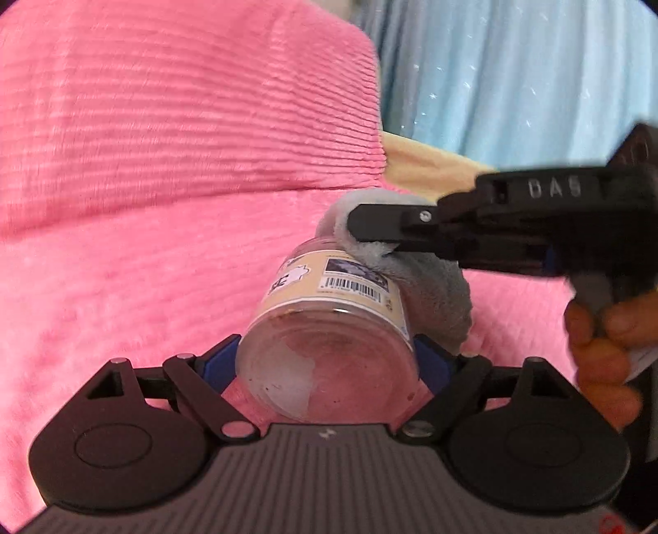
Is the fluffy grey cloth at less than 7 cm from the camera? No
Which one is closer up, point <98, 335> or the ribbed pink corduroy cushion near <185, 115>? Point <98, 335>
